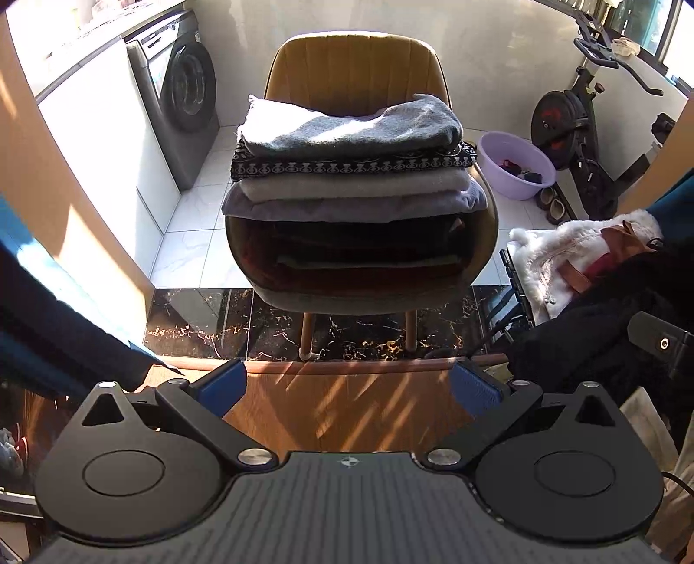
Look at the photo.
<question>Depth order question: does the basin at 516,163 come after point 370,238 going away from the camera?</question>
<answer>Yep</answer>
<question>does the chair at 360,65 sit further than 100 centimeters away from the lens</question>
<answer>Nope</answer>
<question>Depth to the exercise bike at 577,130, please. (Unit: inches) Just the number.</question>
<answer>47</answer>
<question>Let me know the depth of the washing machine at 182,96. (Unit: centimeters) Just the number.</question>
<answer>124</answer>
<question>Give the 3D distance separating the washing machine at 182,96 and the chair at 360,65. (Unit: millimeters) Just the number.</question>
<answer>1081</answer>
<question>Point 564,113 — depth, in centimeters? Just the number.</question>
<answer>126</answer>
